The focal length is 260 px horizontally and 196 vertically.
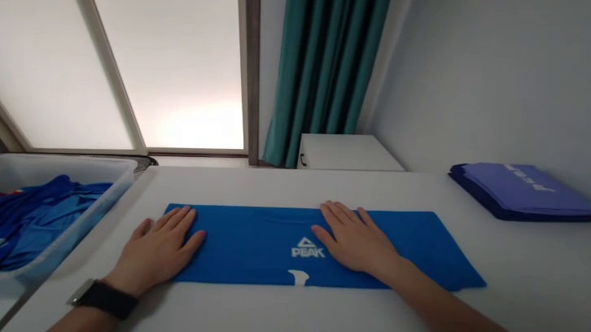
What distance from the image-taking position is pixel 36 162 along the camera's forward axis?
1.740 feet

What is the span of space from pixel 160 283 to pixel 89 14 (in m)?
1.62

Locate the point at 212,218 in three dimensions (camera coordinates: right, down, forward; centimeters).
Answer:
(-14.6, 12.0, 46.4)

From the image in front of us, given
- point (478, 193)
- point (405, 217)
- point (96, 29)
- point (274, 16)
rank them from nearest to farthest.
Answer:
point (405, 217), point (478, 193), point (274, 16), point (96, 29)

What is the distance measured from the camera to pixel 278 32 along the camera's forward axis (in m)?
1.06

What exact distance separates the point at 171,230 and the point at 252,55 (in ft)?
3.98

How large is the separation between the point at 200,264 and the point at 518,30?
4.758 ft

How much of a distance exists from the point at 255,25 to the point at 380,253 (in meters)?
1.30

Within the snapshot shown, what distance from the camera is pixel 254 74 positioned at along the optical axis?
1318 millimetres

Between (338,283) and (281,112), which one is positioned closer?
(338,283)

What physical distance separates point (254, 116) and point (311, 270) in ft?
4.24

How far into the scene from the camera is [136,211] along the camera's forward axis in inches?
18.72

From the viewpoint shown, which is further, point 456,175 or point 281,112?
point 281,112

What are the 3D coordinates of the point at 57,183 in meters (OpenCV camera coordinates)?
(-0.493, 0.047, 0.504)

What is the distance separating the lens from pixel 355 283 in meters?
0.39

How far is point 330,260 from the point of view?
0.42 meters

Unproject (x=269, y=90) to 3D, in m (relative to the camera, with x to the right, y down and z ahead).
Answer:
(-0.144, -0.554, 1.339)

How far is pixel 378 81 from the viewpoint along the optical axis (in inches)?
56.91

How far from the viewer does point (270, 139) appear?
158.4 cm

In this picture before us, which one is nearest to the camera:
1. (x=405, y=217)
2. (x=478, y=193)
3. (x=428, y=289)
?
(x=428, y=289)

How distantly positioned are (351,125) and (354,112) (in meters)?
0.11

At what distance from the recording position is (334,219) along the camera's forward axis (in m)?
0.48

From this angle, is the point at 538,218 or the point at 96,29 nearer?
the point at 538,218
